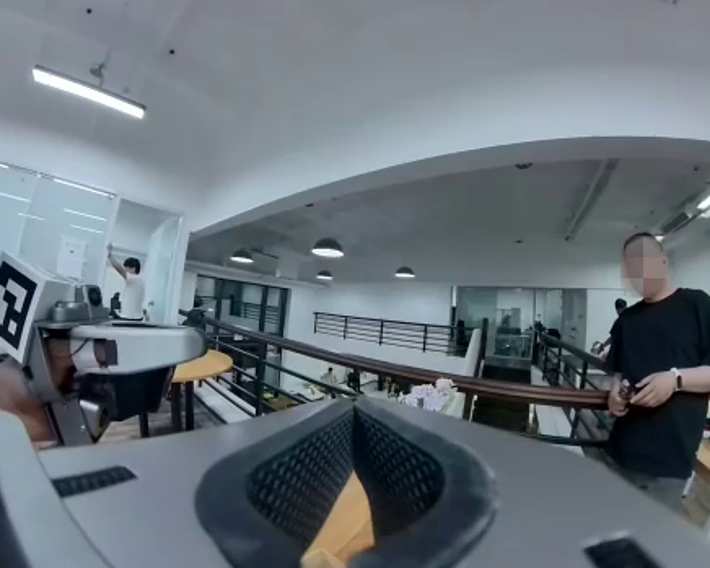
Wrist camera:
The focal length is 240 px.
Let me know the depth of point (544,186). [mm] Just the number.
3432
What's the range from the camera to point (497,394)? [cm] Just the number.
96.6
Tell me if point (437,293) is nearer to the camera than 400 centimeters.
no
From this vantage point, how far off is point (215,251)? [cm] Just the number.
592.1
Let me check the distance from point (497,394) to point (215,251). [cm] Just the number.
667.0
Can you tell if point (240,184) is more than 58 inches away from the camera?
yes
